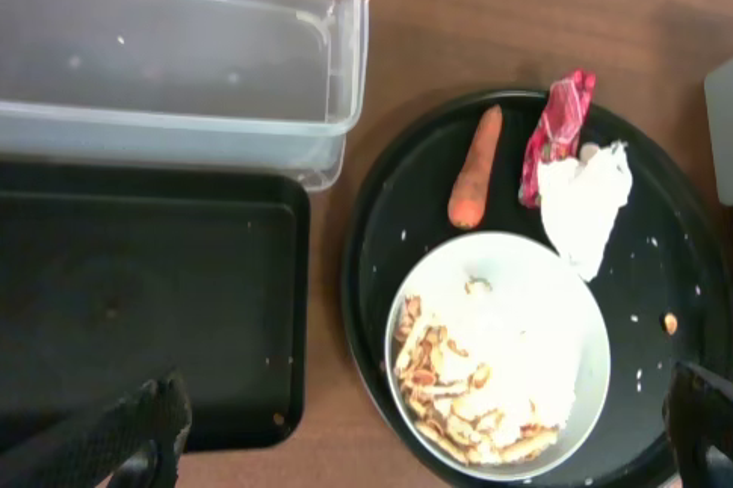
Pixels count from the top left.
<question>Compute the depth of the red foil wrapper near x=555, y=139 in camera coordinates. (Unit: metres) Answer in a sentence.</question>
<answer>The distance between the lens and the red foil wrapper near x=555, y=139 is 0.453 m.</answer>
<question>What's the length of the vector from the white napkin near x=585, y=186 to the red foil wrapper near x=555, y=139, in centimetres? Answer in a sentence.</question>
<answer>Going straight from the white napkin near x=585, y=186 to the red foil wrapper near x=555, y=139 covers 5.2 cm.</answer>
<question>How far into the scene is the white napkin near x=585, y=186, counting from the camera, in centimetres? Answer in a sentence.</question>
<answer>Measured from the camera, the white napkin near x=585, y=186 is 45.4 cm away.</answer>
